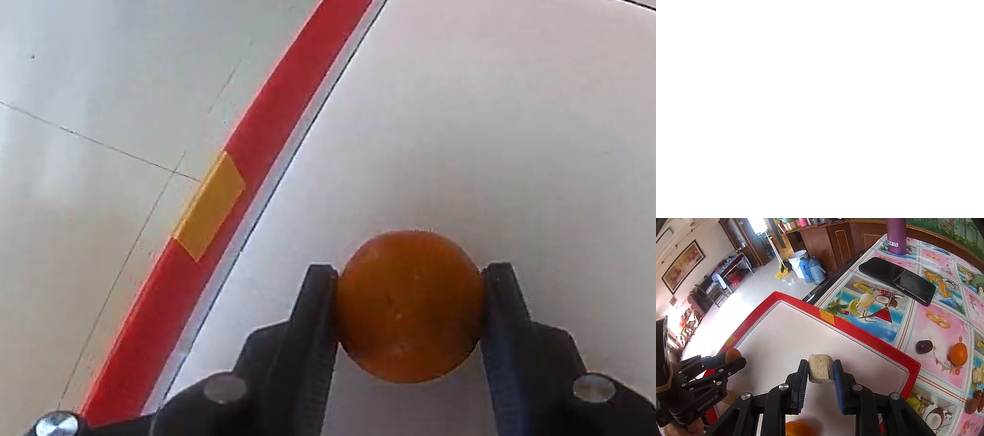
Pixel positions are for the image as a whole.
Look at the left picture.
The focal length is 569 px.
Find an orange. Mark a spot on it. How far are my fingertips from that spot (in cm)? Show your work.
Where the fingertips would meet: at (405, 282), depth ≈ 13.1 cm
Orange: at (408, 304), depth ≈ 10.4 cm
Forward = object depth − fingertip depth = 10.4 − 13.1 = -2.7 cm
Right of the fingertips ≈ 0.1 cm
Down from the fingertips ≈ -0.3 cm
Distance = √(forward² + right² + down²) = √((-2.7)² + 0.1² + (-0.3)²) = 2.7 cm
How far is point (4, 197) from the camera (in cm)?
103.4
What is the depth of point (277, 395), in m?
0.08
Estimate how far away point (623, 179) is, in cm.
15.4
